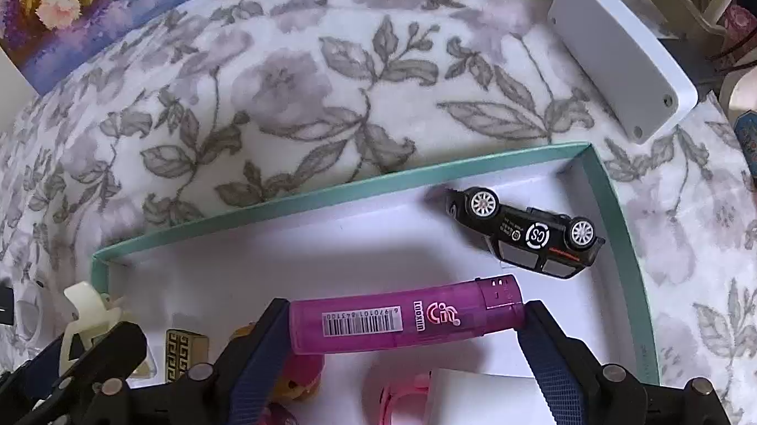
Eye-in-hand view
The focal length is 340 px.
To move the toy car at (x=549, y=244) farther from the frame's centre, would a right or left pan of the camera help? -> left
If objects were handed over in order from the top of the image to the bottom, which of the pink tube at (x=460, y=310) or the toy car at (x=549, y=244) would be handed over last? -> the pink tube
